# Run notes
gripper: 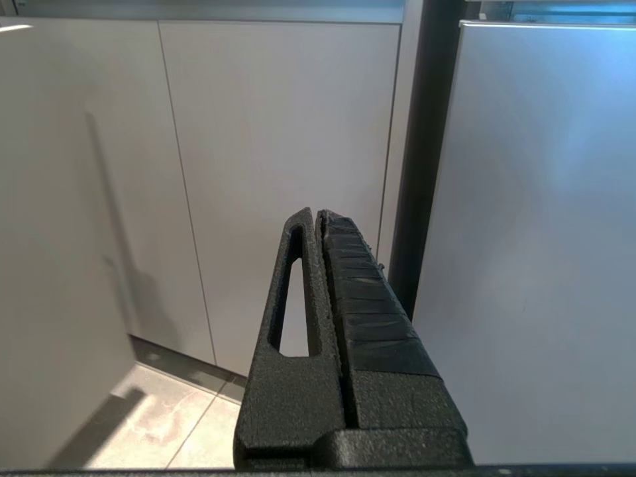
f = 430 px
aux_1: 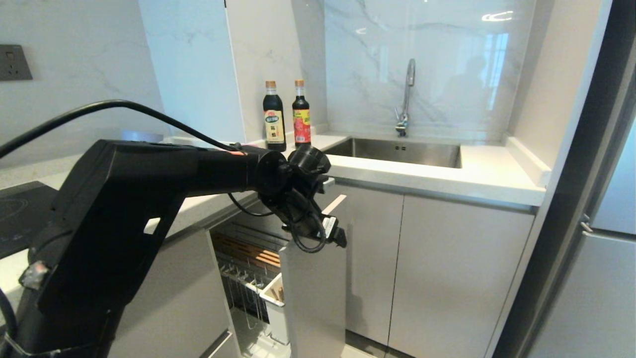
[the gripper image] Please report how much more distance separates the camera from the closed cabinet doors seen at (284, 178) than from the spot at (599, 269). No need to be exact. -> 17 cm
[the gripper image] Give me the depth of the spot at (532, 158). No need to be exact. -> 39 cm
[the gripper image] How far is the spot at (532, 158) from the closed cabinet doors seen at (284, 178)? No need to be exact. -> 31 cm
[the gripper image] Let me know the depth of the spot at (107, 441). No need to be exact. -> 82 cm
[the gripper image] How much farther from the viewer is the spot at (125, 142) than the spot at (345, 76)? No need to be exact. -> 16 cm
